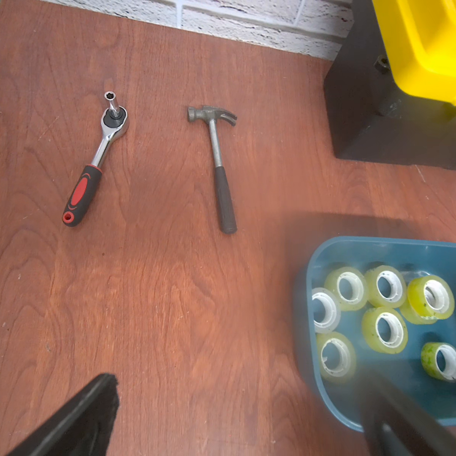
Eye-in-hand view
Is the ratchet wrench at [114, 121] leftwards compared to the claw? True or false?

true

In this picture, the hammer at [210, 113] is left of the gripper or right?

From what I can see, left.

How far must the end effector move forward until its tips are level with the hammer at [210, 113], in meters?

0.314 meters in the pointing direction.

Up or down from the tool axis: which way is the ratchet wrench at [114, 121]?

You'd move up.

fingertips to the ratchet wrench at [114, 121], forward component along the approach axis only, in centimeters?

Around 27.7 centimeters to go.

